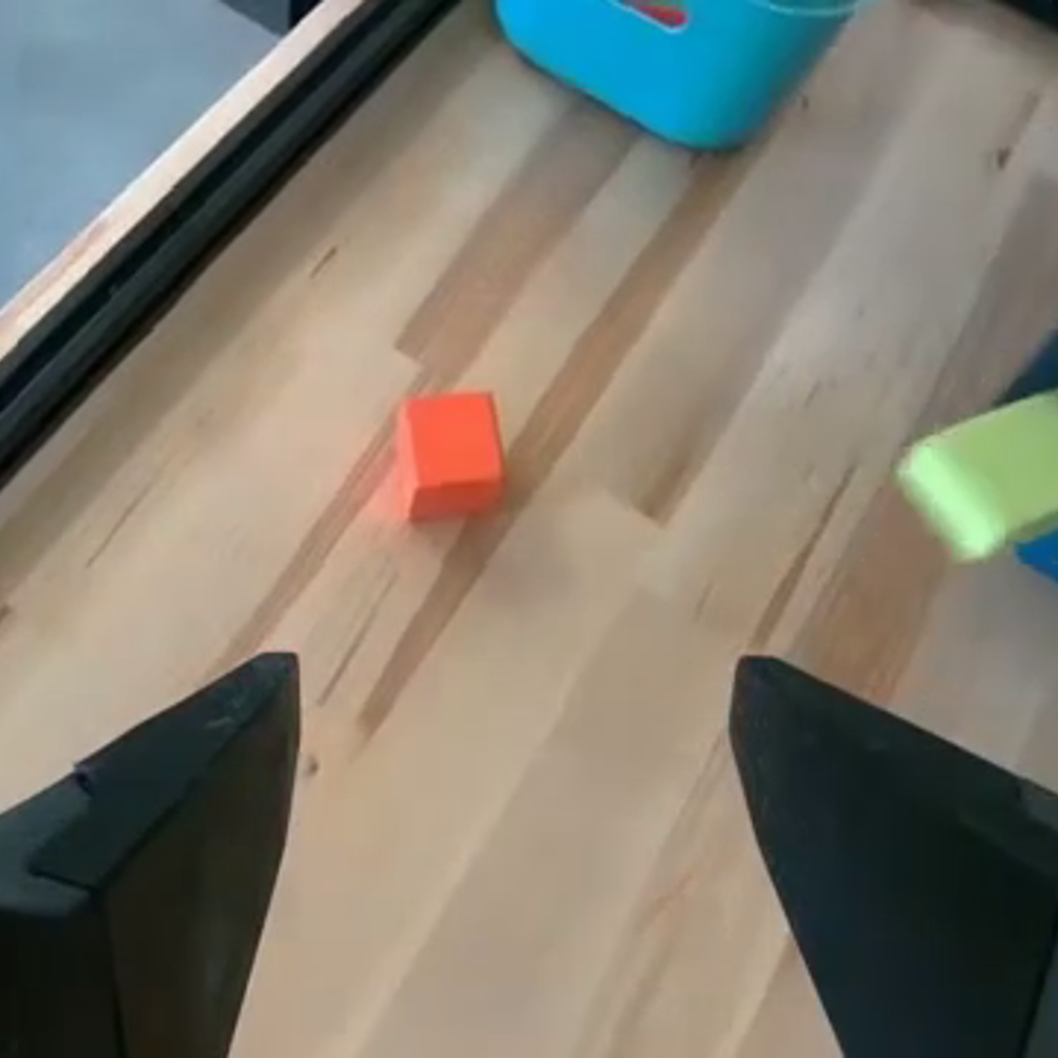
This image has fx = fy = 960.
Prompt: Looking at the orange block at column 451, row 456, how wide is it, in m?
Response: The orange block at column 451, row 456: about 0.031 meters.

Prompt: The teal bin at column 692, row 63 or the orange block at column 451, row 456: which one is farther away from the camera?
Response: The teal bin is the more distant one.

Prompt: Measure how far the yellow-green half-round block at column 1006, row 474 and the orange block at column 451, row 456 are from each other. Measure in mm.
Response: It comes to 146 millimeters.

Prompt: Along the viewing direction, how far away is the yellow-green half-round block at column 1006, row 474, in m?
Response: It's 0.207 meters away.

